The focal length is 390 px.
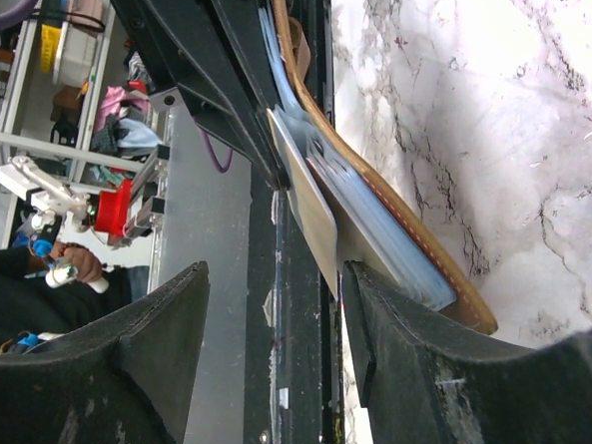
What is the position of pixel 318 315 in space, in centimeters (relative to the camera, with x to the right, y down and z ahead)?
(1.8, 7.5, 31.3)

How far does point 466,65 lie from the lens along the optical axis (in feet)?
0.742

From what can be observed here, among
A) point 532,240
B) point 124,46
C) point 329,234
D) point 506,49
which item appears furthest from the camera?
point 124,46

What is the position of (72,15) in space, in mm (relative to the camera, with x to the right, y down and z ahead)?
(-1115, -1030, 1911)

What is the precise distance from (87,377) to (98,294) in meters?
1.114

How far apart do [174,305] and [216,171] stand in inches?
18.41

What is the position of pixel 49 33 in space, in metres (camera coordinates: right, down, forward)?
(-1.191, -0.911, 1.850)

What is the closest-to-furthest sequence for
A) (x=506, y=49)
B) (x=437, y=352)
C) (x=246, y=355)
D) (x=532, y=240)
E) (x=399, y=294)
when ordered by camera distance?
(x=437, y=352)
(x=399, y=294)
(x=532, y=240)
(x=506, y=49)
(x=246, y=355)

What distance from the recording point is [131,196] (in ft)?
3.259

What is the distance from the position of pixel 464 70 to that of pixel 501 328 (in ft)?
0.477

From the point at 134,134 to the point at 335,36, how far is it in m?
1.809

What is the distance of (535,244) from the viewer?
0.180 meters

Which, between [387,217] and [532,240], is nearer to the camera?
[387,217]

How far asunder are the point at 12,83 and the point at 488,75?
7.051 ft

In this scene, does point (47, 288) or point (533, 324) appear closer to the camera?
point (533, 324)

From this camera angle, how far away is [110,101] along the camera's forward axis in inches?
77.45

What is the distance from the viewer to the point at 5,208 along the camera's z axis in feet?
7.122

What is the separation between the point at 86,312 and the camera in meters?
1.012

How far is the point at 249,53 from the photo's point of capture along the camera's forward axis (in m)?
0.159

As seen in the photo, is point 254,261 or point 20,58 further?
point 20,58

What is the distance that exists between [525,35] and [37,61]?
2.334 m

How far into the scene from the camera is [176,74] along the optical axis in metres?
0.191

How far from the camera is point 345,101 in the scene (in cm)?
32.3
